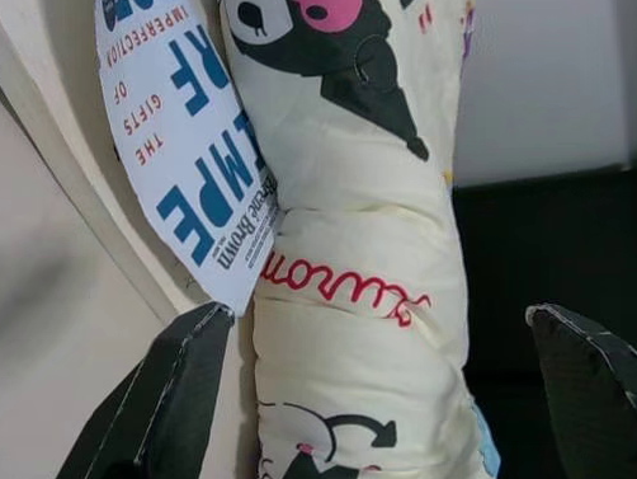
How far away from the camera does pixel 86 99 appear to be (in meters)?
0.24

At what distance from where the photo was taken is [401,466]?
12.73 inches

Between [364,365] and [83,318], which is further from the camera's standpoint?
[364,365]

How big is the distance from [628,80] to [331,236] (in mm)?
902

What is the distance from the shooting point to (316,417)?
1.034ft

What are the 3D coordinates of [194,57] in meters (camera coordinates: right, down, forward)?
(-0.075, -0.110, 0.316)

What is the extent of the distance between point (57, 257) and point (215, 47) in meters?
0.18

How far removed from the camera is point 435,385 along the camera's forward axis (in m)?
0.36

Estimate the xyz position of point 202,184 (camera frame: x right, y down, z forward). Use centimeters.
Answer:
(-6.6, -3.1, 29.8)

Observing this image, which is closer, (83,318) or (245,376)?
(83,318)

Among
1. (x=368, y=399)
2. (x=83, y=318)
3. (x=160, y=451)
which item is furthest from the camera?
(x=368, y=399)

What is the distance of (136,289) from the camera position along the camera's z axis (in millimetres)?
277

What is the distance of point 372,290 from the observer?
32.6cm

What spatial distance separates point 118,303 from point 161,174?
0.228 feet

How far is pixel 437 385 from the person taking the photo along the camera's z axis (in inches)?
14.23

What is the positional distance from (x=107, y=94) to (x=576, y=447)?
0.23 meters

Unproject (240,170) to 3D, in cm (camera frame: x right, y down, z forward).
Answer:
(-5.1, -4.4, 33.7)

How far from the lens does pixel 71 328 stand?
0.25 meters

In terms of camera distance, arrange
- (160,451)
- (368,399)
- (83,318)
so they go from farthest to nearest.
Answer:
(368,399) > (83,318) > (160,451)

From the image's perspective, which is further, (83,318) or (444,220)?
(444,220)

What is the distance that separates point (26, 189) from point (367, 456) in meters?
0.24

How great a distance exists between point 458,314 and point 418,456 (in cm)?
11.2

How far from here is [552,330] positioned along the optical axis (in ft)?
0.34
